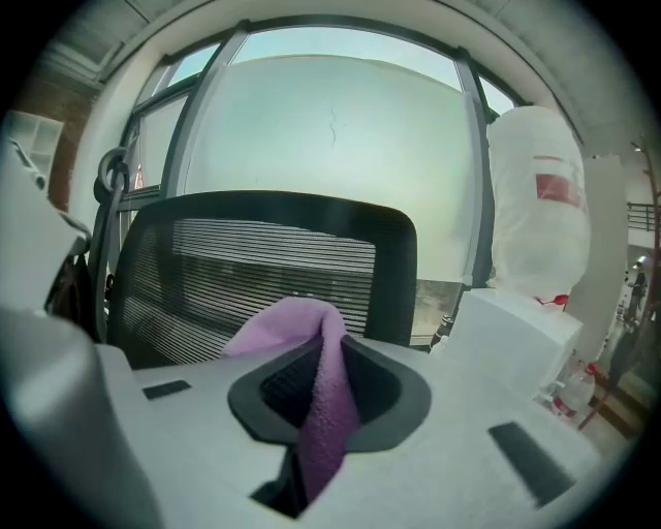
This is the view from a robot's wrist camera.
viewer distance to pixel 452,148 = 60.7 centimeters
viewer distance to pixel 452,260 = 71.9 centimeters
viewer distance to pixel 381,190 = 65.7 centimeters
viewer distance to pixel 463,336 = 32.7 centimeters
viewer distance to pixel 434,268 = 72.5 centimeters
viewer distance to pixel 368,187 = 65.5 centimeters
